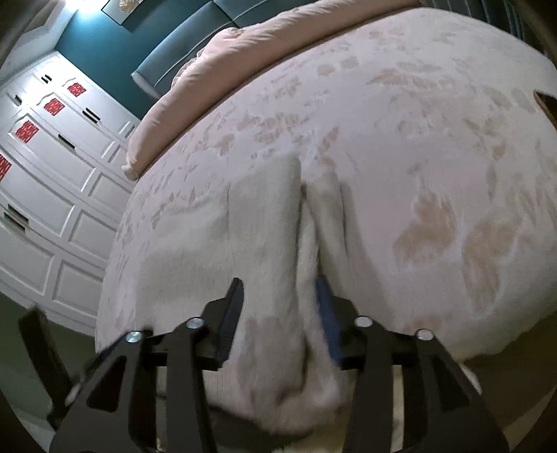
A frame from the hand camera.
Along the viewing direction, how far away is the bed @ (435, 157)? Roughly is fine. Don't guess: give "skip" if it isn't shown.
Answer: 16 centimetres
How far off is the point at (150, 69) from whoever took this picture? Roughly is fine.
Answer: 124 centimetres
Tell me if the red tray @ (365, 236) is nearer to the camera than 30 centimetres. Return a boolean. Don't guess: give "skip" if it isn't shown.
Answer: skip
